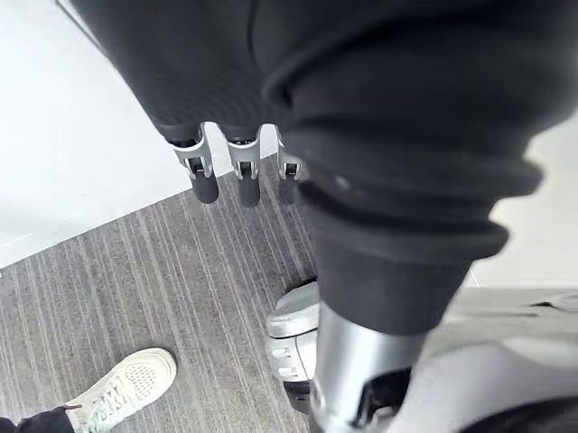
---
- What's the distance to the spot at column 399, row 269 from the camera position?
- 6.6 centimetres
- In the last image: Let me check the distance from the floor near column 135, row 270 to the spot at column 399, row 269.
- 68.7 centimetres
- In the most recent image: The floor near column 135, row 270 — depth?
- 62.2 centimetres
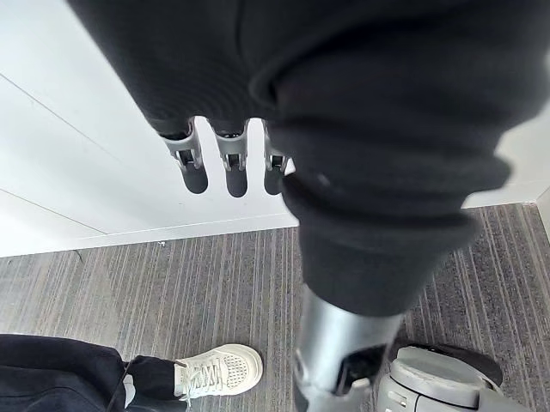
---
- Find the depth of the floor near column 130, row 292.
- 82.1 centimetres
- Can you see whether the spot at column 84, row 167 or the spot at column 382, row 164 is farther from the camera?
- the spot at column 84, row 167
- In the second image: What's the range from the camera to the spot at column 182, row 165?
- 15.2 centimetres
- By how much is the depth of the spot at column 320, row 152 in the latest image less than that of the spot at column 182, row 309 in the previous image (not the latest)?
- 53.8 centimetres
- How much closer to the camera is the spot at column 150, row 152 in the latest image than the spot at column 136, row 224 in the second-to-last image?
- 20.2 centimetres
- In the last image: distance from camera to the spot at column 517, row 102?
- 6.1 centimetres
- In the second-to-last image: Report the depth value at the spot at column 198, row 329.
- 59.3 centimetres
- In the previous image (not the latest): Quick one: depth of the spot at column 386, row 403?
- 9.9 centimetres
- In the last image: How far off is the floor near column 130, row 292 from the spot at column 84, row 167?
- 49.1 centimetres
